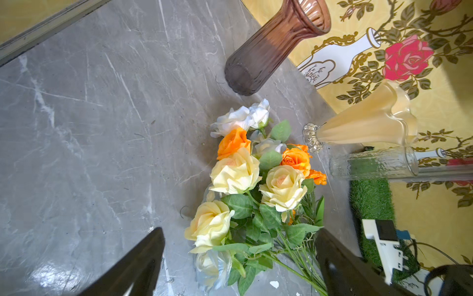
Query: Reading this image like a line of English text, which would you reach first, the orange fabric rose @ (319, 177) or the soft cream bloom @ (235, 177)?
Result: The soft cream bloom
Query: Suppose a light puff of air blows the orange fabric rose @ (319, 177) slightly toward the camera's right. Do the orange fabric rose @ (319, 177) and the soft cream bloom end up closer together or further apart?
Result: Further apart
